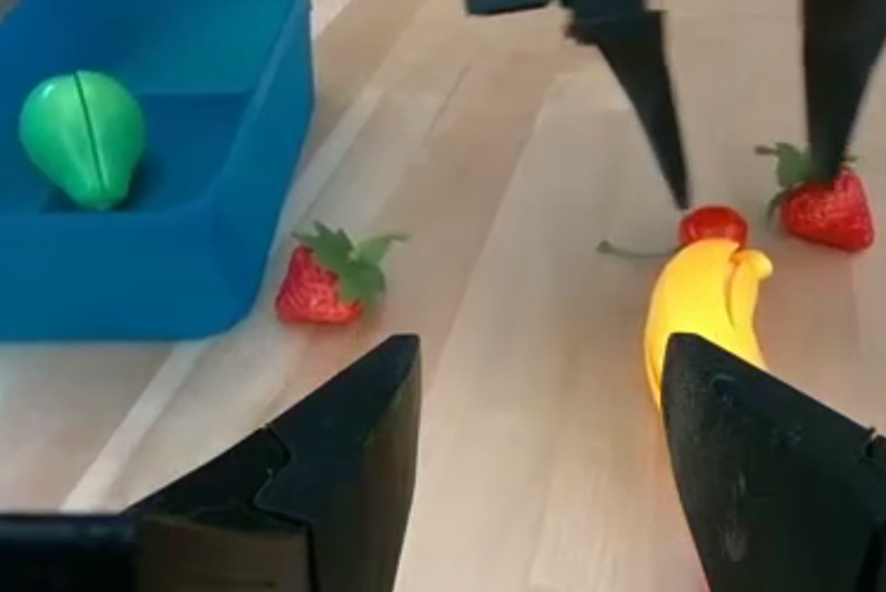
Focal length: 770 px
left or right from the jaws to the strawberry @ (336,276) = left
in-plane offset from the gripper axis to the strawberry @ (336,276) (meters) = left 0.059, down 0.048
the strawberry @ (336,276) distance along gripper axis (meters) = 0.145
